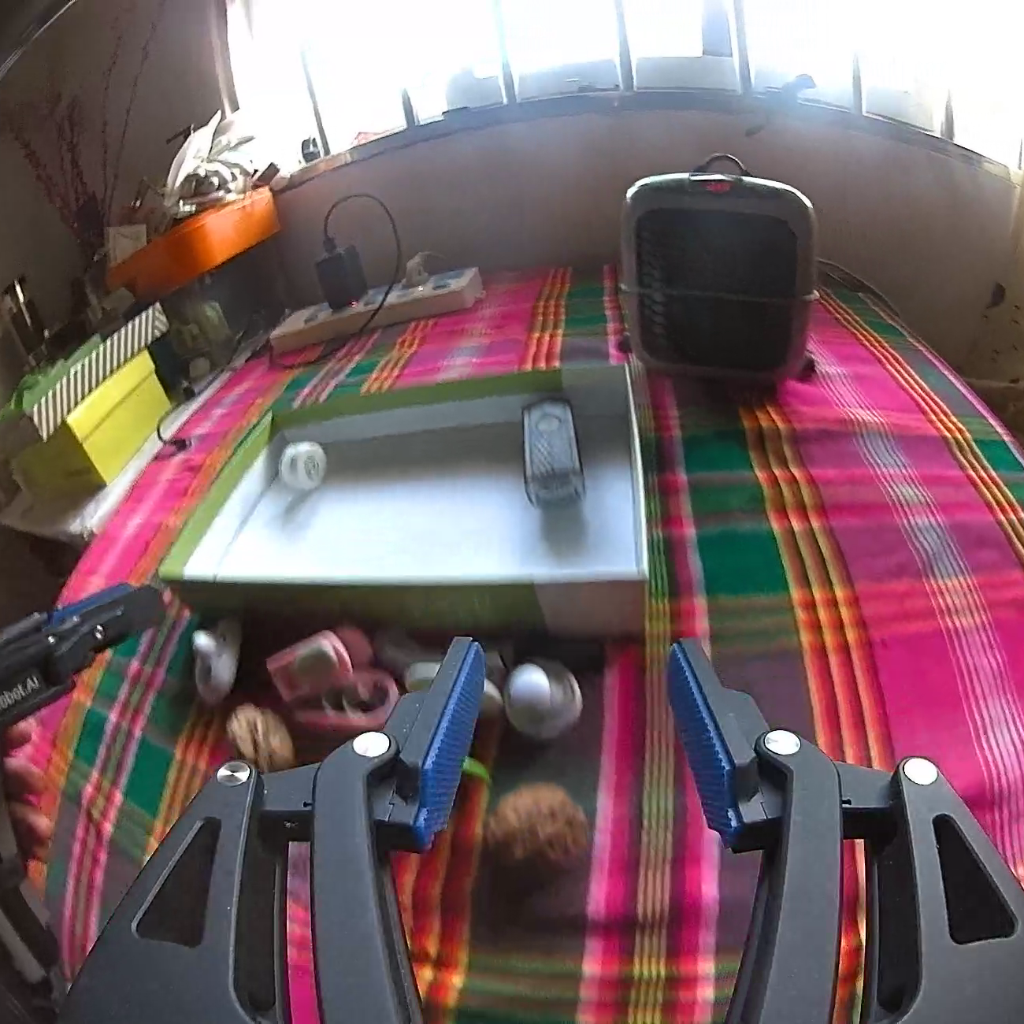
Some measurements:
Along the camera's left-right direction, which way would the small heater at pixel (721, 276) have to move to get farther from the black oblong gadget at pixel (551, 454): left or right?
right
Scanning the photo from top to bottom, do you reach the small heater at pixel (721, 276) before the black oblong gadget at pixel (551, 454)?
yes
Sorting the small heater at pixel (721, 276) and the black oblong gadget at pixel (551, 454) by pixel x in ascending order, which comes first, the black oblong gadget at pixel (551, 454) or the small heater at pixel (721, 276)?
the black oblong gadget
